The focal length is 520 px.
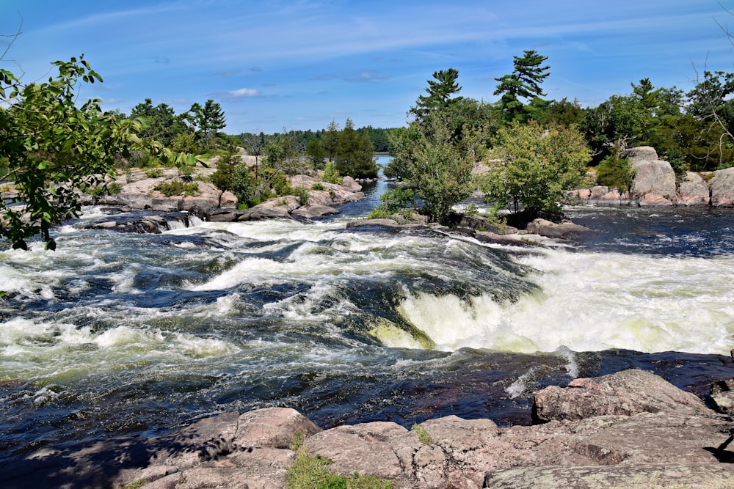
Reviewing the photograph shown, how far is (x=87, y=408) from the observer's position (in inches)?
326

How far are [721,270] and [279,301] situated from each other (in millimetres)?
16557

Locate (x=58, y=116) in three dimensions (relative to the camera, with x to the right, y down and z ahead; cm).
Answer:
(-275, -114, 463)

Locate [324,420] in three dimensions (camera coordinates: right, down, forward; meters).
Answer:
(-0.66, 2.76, 8.15)

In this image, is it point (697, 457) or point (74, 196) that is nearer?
point (697, 457)

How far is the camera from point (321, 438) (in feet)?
21.8

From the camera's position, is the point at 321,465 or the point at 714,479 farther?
the point at 321,465

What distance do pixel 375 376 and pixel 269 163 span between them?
38788 millimetres

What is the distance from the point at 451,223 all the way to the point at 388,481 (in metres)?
26.7

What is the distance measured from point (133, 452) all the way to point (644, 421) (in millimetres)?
6174

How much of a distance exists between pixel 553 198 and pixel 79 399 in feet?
92.5

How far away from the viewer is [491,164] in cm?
3406

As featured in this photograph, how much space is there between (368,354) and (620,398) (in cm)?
539

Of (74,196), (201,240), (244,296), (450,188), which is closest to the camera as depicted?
(74,196)

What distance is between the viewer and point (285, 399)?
346 inches

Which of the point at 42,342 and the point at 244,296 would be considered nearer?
the point at 42,342

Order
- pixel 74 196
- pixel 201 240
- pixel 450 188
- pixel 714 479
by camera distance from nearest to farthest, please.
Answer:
pixel 714 479
pixel 74 196
pixel 201 240
pixel 450 188

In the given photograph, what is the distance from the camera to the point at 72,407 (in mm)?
8344

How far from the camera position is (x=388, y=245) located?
22500 millimetres

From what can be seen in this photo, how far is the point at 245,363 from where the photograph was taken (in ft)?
33.7

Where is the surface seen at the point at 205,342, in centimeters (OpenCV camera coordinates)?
(-348, 211, 1123)

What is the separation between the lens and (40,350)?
10.8 m

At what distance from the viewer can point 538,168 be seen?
99.5 ft
